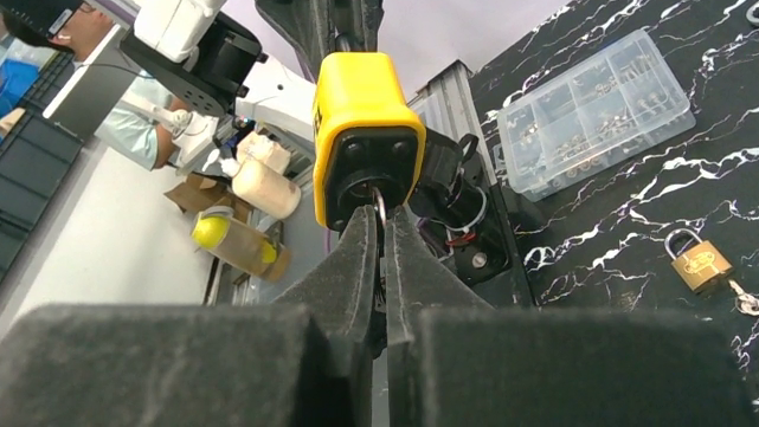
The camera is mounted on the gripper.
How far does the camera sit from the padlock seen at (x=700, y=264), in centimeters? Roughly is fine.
43 centimeters.

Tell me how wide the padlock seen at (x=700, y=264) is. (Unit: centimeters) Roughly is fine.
4 centimeters.

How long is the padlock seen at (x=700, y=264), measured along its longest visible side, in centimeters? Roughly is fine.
6 centimeters.

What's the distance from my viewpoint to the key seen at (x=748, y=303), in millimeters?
399 millimeters.

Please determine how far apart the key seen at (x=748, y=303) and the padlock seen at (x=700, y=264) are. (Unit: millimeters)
44 millimeters.

